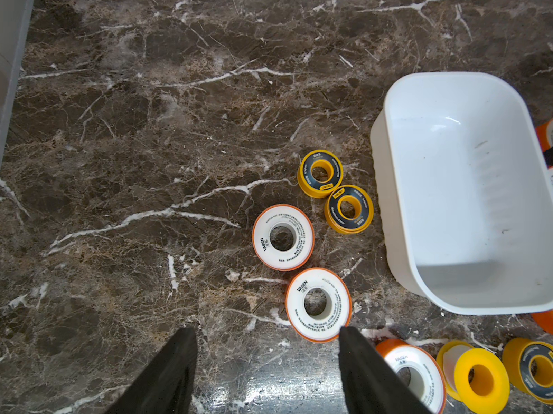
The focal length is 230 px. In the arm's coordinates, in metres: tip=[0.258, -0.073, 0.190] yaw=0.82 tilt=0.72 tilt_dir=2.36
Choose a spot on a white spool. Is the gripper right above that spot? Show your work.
White spool: at (318, 328)
Where the gripper would land: (262, 294)
Offset right in the image: about 0.060 m
Offset up in the image: about -0.030 m
Image right, in the arm's axes = (cos(yaw), sin(yaw)) = (cos(0.82), sin(0.82)) = (0.682, 0.731)
Image up, in the arm's axes = (-sin(yaw), cos(yaw)) = (-0.731, 0.682)
Move = offset right * image right + offset up * image up = 0.060 * (0.682, 0.731) + (-0.030) * (-0.731, 0.682) = (0.063, 0.023) m
Goal = tip + move = (0.258, -0.073) + (0.063, 0.023) = (0.321, -0.050) m
Distance to move = sqrt(0.063^2 + 0.023^2) = 0.067 m
Lined up (within 0.02 m)? 0.067 >= 0.02, so no
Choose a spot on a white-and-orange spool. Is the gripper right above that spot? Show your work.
White-and-orange spool: at (403, 355)
Where the gripper would land: (262, 294)
Offset right in the image: about 0.147 m
Offset up in the image: about -0.055 m
Image right, in the arm's axes = (cos(yaw), sin(yaw)) = (cos(0.82), sin(0.82)) = (0.682, 0.731)
Image up, in the arm's axes = (-sin(yaw), cos(yaw)) = (-0.731, 0.682)
Move = offset right * image right + offset up * image up = 0.147 * (0.682, 0.731) + (-0.055) * (-0.731, 0.682) = (0.140, 0.070) m
Goal = tip + move = (0.258, -0.073) + (0.140, 0.070) = (0.398, -0.003) m
Distance to move = sqrt(0.140^2 + 0.070^2) = 0.157 m
Lined up (within 0.02 m)? 0.157 >= 0.02, so no
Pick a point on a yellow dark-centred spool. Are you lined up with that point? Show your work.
Yellow dark-centred spool: at (320, 158)
Where the gripper would land: (262, 294)
Offset right in the image: about 0.073 m
Offset up in the image: about 0.155 m
Image right, in the arm's axes = (cos(yaw), sin(yaw)) = (cos(0.82), sin(0.82)) = (0.682, 0.731)
Image up, in the arm's axes = (-sin(yaw), cos(yaw)) = (-0.731, 0.682)
Move = offset right * image right + offset up * image up = 0.073 * (0.682, 0.731) + 0.155 * (-0.731, 0.682) = (-0.064, 0.159) m
Goal = tip + move = (0.258, -0.073) + (-0.064, 0.159) = (0.194, 0.086) m
Distance to move = sqrt((-0.064)^2 + 0.159^2) = 0.171 m
Lined up (within 0.02 m)? 0.171 >= 0.02, so no
